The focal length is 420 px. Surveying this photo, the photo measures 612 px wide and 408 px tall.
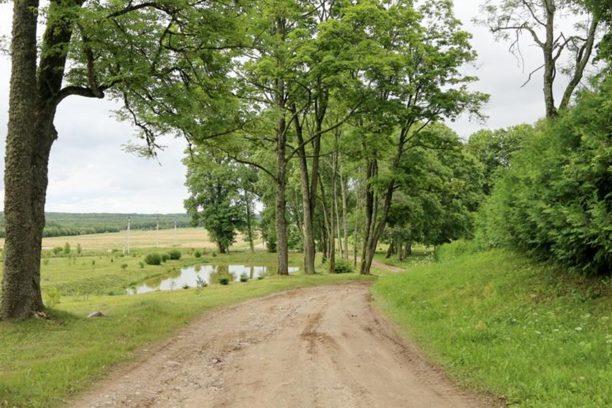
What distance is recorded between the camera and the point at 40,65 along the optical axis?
10.0 meters

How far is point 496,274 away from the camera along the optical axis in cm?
1045

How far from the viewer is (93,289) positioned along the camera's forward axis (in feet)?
94.6

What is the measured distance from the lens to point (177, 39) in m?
11.1

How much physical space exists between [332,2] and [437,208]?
1841 centimetres

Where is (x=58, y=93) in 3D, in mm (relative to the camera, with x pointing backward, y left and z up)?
(-10133, 5929, 2639)

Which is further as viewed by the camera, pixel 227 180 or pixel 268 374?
pixel 227 180

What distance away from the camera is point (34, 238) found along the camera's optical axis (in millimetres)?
9555

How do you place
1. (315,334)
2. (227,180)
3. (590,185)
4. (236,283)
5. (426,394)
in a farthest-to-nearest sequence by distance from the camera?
(227,180) > (236,283) > (315,334) > (590,185) > (426,394)

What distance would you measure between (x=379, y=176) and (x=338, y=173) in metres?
11.7

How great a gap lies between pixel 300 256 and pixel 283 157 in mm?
33619

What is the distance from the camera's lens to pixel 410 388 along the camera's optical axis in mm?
5605

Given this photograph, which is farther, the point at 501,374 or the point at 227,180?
the point at 227,180

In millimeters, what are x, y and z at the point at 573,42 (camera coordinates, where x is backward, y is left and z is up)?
(-17109, -10830, 6538)

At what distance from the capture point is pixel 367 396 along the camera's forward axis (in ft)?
17.1

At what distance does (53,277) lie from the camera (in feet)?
103

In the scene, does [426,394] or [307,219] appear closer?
[426,394]

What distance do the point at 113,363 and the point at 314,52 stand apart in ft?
46.7

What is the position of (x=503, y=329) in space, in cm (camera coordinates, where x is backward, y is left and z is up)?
(-725, -338, -216)

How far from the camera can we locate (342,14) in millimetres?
19812

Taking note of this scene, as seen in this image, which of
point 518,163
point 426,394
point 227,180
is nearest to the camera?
point 426,394

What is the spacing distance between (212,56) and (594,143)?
30.5 ft

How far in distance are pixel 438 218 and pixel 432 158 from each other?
6.79 m
